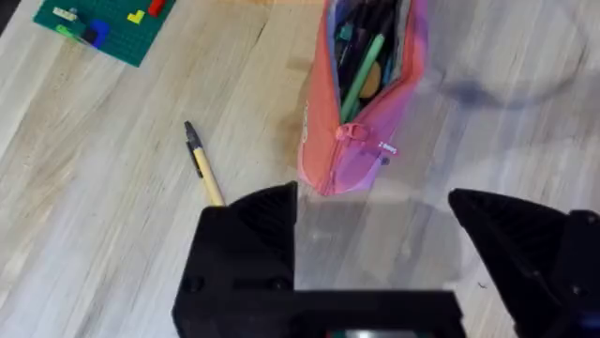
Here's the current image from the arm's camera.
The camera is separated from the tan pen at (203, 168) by 36.7 centimeters.
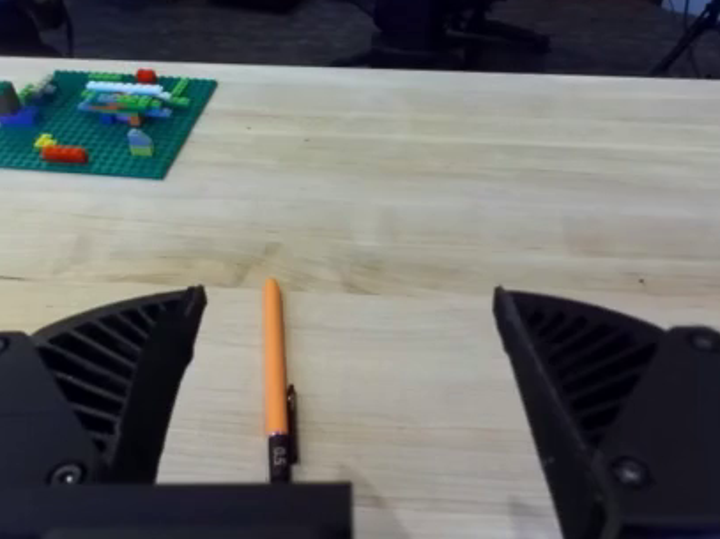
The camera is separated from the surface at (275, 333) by 36.8 centimeters.
